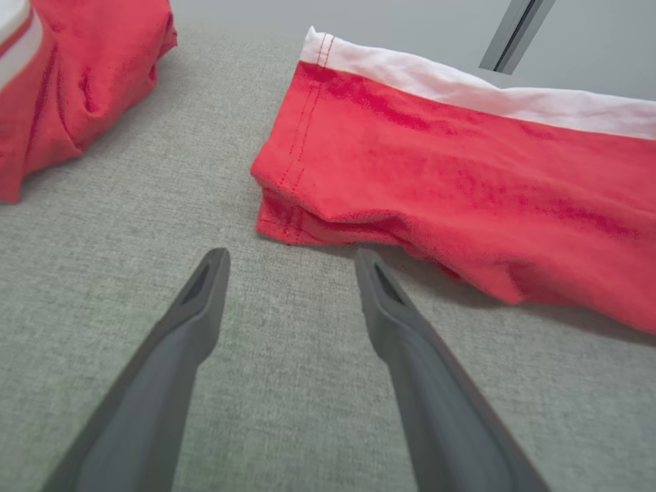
Looking at this photo, what's the depth of pixel [477, 403] in meters? Round it.
0.06 m
Looking at this photo, what's the depth of pixel [222, 201] in meters? Round it.
0.15 m
Looking at this photo, what's the depth of pixel [161, 380] in meters? Round it.
0.06 m
Looking at this photo, what's the depth of pixel [215, 416] in meters? Round it.
0.10 m
Looking at this photo, what's the depth of pixel [497, 42] in meters? Round it.
0.58 m
Looking at this photo, what's the depth of pixel [257, 386] in meters? Round it.
0.11 m
